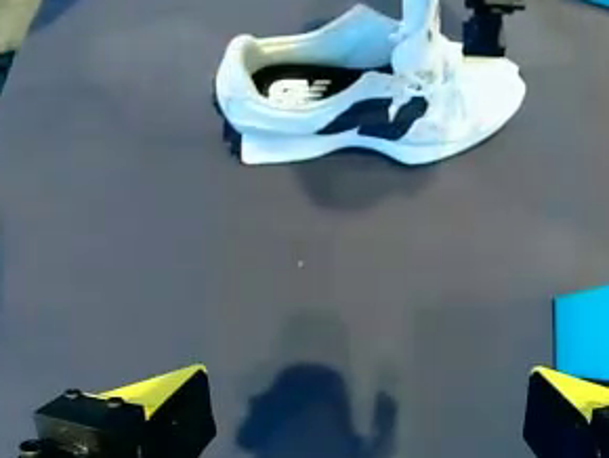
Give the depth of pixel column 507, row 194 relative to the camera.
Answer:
0.403m, roughly.
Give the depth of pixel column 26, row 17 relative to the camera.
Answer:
1.416m, roughly.
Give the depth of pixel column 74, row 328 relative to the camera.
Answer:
0.384m, roughly.
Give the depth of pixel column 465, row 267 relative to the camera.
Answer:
0.387m, roughly.
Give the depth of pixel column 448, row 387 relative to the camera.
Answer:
0.363m, roughly.
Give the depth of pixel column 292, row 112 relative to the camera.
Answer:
0.342m, roughly.
